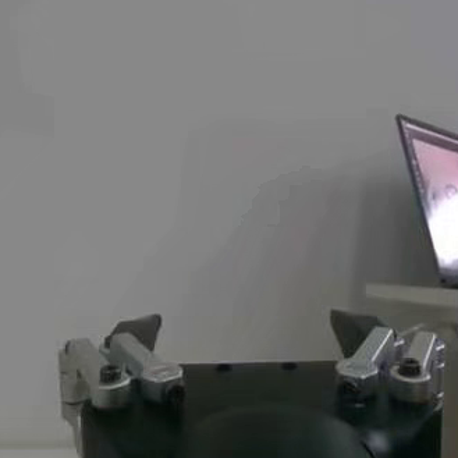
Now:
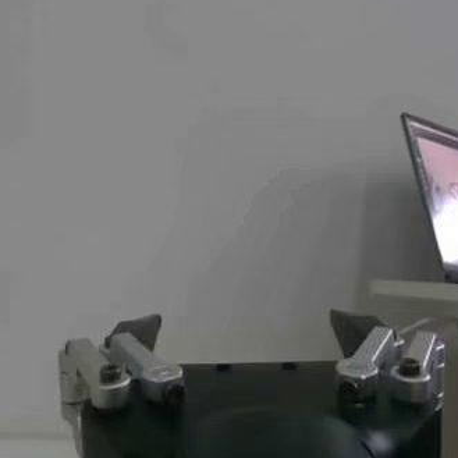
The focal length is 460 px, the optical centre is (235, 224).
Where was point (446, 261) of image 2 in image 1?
[441, 263]
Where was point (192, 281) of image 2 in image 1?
[186, 286]
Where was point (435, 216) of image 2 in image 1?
[430, 218]
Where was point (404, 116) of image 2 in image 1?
[399, 117]
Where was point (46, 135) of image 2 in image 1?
[37, 139]
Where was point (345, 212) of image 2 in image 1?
[341, 214]
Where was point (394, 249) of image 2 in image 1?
[390, 252]
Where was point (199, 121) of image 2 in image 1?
[193, 124]
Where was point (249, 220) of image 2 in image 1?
[244, 223]
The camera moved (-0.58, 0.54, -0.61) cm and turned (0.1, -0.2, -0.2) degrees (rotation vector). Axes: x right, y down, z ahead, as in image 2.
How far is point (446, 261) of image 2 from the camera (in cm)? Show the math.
Match in image 1: (441, 263)
Lens distortion: small
With the camera's turn undone = (441, 263) rotated by (-0.1, 0.2, 0.2) degrees = (443, 265)
Disparity in y = 265 - 261 = 4 px, too small to triangulate
Depth ≈ 55.4 cm
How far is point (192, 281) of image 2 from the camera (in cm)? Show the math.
Match in image 1: (186, 286)
Lens distortion: small
With the camera's turn undone = (186, 286) rotated by (-0.1, 0.2, 0.2) degrees = (187, 287)
Disparity in y = 287 - 281 = 6 px, too small to triangulate
Depth ≈ 59.7 cm
